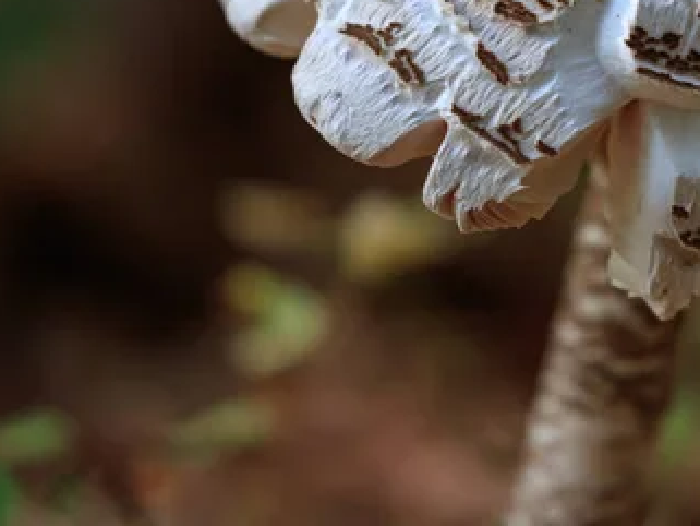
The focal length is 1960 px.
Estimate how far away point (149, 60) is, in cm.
43.8
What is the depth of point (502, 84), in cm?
20.4
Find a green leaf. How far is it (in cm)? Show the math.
Position in the image: (273, 319)
Edge pixels: (256, 265), (288, 367)
Size in pixels = √((288 - 256)² + (367 - 265)²) = 107 px
Real size ≈ 1.8 cm
Depth = focal length × real size / size in pixels = 1960 × 1.8 / 107 = 33.0 cm
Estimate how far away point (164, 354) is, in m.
0.426
